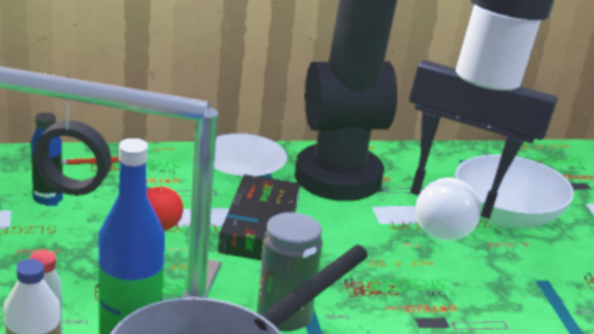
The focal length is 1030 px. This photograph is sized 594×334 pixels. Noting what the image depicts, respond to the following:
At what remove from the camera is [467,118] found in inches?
46.11

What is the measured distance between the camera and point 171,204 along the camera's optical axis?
1470 mm

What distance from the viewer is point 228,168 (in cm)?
167.5

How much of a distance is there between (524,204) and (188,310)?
0.68m

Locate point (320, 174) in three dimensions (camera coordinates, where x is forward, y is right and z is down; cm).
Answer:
(162.4, 3.6, 1.1)

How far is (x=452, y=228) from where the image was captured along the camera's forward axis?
1.19 meters

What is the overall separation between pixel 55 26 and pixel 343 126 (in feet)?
1.96

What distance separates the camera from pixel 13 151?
1664 millimetres

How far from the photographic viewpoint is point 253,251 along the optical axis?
1.45 metres

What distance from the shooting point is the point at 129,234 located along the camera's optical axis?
1117mm

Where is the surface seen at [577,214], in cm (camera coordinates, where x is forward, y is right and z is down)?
(166.3, 42.9, 7.4)

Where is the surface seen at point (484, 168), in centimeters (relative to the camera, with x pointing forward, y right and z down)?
(168.6, 29.3, 0.3)

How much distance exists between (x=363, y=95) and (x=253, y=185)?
8.31 inches

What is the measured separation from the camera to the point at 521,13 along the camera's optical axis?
109.3 cm

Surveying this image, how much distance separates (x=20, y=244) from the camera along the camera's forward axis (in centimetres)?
143.4

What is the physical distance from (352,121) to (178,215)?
0.30 meters

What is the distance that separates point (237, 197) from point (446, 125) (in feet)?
2.27
